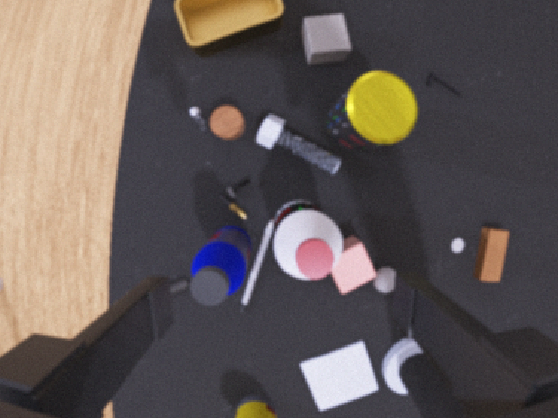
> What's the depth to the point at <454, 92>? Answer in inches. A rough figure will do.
16 in
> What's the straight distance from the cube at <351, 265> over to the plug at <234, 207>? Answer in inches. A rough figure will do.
6 in
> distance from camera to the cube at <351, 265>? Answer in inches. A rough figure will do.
15 in
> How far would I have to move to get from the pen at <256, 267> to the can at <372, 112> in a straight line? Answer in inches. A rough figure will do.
9 in
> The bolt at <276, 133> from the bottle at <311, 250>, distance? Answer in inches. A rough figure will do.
7 in
